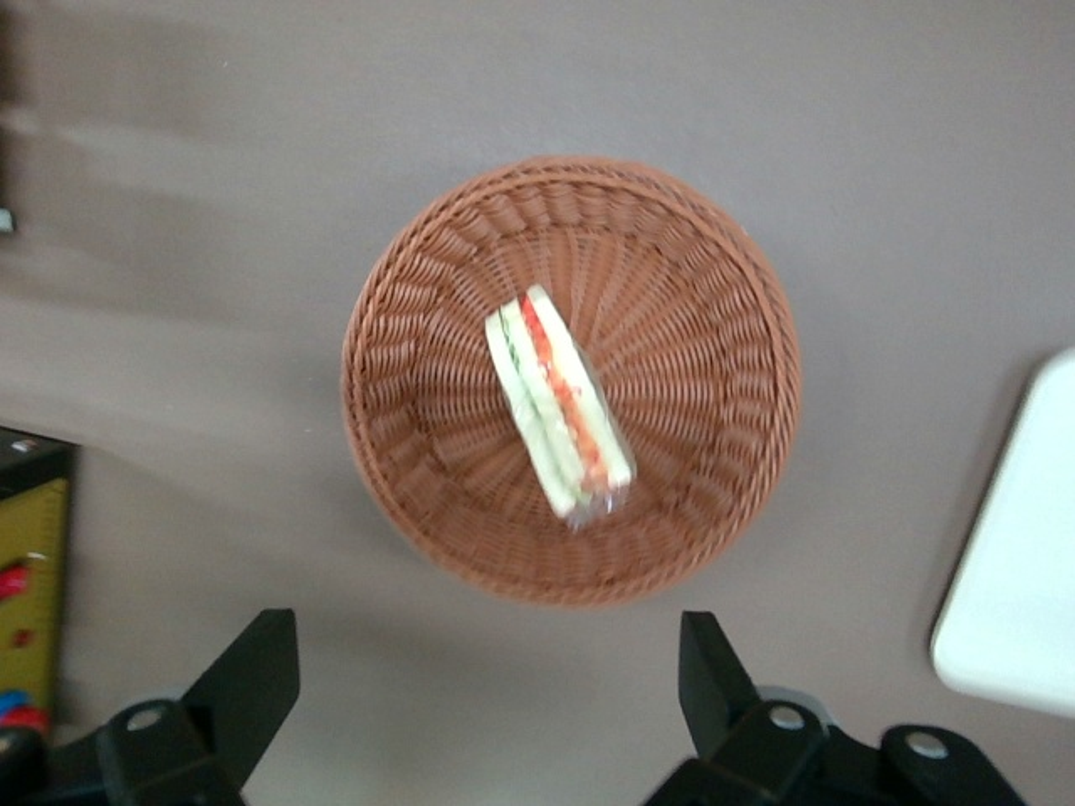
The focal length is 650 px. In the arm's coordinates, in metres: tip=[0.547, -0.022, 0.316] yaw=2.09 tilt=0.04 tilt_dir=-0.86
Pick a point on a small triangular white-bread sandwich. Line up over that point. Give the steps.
Small triangular white-bread sandwich: at (580, 454)
Spot straight below the gripper: (532, 438)
Offset right in the image ≈ 0.027 m
Offset up in the image ≈ -0.006 m
Image right, in the arm's axes = (cos(yaw), sin(yaw)) = (cos(2.09), sin(2.09)) = (-0.496, 0.868)
Image up, in the arm's axes = (-sin(yaw), cos(yaw)) = (-0.868, -0.496)
Move = offset right × image right + offset up × image up = 0.027 × (-0.496, 0.868) + (-0.006) × (-0.868, -0.496) = (-0.008, 0.026) m
Target = tip + move = (0.547, -0.022) + (-0.008, 0.026) = (0.539, 0.004) m
Length of the move = √((-0.008)² + 0.026²) = 0.027 m
Lined up before moving (within 0.02 m)? 0.027 ≥ 0.02, so no
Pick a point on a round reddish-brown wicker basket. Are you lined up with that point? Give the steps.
Round reddish-brown wicker basket: at (669, 298)
Spot straight below the gripper: (532, 438)
Offset right in the image ≈ 0.091 m
Offset up in the image ≈ 0.078 m
Image right, in the arm's axes = (cos(yaw), sin(yaw)) = (cos(2.09), sin(2.09)) = (-0.496, 0.868)
Image up, in the arm's axes = (-sin(yaw), cos(yaw)) = (-0.868, -0.496)
Move = offset right × image right + offset up × image up = 0.091 × (-0.496, 0.868) + 0.078 × (-0.868, -0.496) = (-0.113, 0.040) m
Target = tip + move = (0.547, -0.022) + (-0.113, 0.040) = (0.434, 0.018) m
Length of the move = √((-0.113)² + 0.040²) = 0.120 m
Lined up (within 0.02 m)? 0.120 ≥ 0.02, so no
